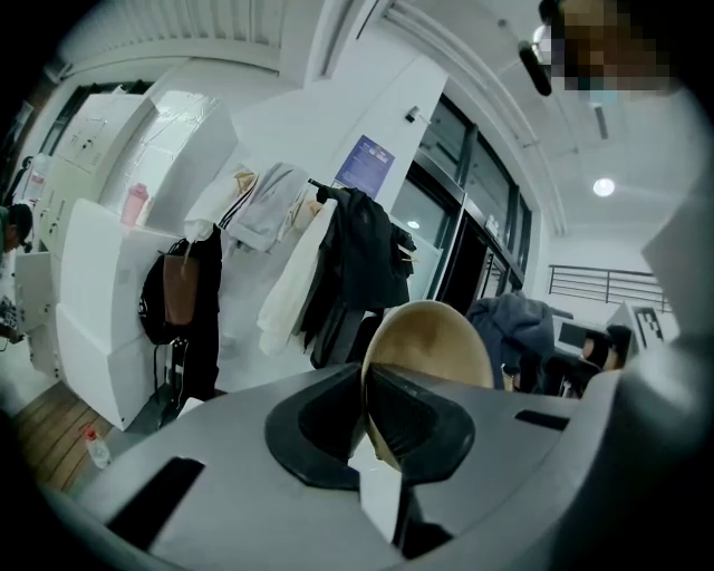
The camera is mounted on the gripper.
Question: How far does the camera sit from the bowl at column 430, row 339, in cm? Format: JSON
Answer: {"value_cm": 13.5}

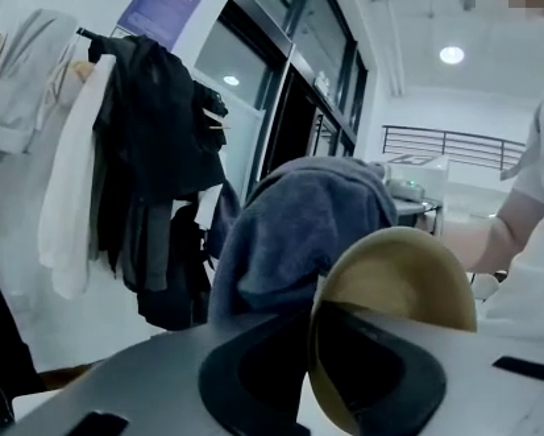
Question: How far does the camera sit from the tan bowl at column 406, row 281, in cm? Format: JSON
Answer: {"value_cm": 11.6}

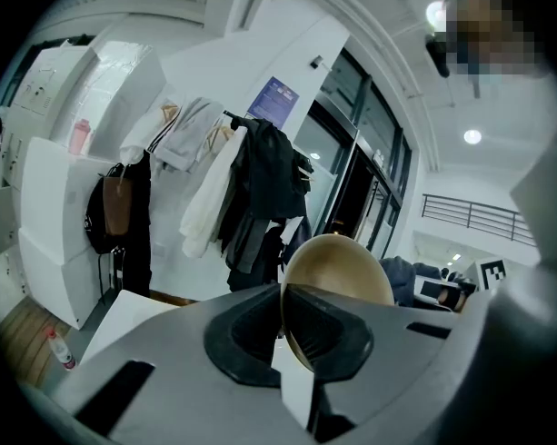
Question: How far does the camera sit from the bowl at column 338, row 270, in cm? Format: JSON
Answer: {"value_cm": 13.5}

